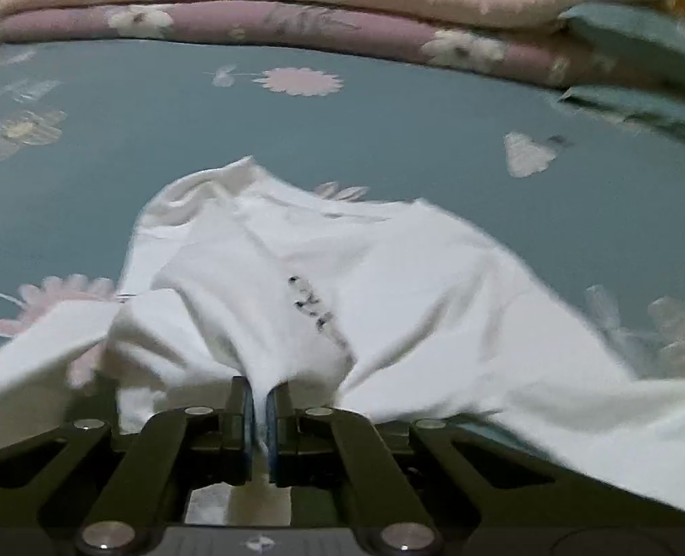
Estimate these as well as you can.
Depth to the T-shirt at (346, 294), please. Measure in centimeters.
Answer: Approximately 40.5 cm.
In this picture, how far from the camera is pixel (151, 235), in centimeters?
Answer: 45.4 cm.
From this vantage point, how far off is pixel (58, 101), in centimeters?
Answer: Somewhere near 74.1 cm.
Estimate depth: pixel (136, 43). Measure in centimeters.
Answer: Around 103.1 cm.
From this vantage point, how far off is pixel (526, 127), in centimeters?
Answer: I'd say 72.9 cm.
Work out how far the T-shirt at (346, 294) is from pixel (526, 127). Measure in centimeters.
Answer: Approximately 49.5 cm.
